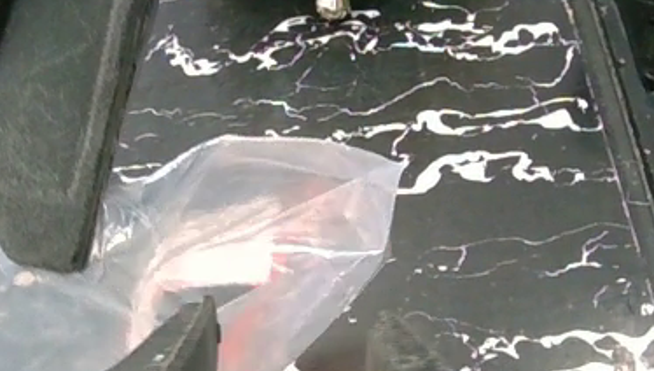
Operator: is the camera less than 30 cm away from the spot at pixel 642,303
Robot: No.
Operator: Tell me by how much the spot at pixel 530,102 is farther from the camera than the spot at pixel 532,286. I need it in cm. Just the number.
Robot: 7.9
Operator: Report the depth value at the spot at pixel 590,254. I need it in cm. Just the number.
Robot: 40.9
Operator: Work out how far the spot at pixel 532,286 is from the spot at pixel 473,237. I need it in cm. Just the number.
Robot: 4.5
Operator: how far is it the spot at pixel 450,300 to the spot at pixel 642,303
I need it in cm. Just the number.
Robot: 9.7
